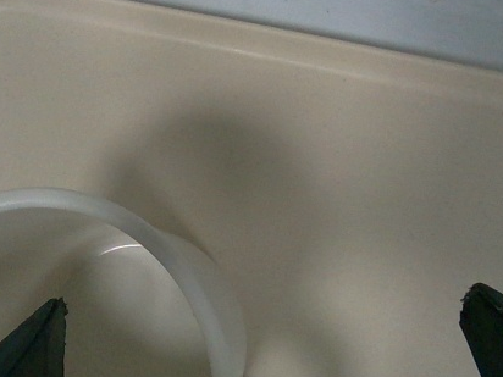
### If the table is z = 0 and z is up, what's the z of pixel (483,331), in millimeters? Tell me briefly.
Pixel (483,331) is 91 millimeters above the table.

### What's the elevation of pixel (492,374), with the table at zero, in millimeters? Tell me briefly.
Pixel (492,374) is 90 millimeters above the table.

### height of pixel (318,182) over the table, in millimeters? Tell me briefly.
Relative to the table, the height of pixel (318,182) is 0 millimeters.

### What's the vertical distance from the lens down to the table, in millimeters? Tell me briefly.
The camera is 194 millimeters above the table.

